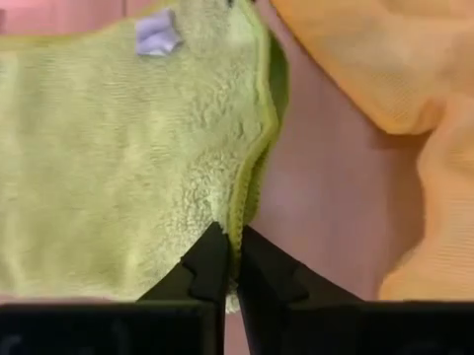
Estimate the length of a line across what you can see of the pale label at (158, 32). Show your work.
True size ≈ 2.3 cm
Endpoints: (135, 32), (178, 32)
Size in the image = 178 - 135 = 43 px
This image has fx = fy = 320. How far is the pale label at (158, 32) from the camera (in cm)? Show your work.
Distance from the camera = focal length · true size / size in the image = 320 · 2.3 / 43 = 17.1 cm
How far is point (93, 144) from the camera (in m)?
0.17
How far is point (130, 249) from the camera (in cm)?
15.8
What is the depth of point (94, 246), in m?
0.16
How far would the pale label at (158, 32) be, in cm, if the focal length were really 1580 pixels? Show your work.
Distance from the camera = focal length · true size / size in the image = 1580 · 2.3 / 43 = 84.5 cm
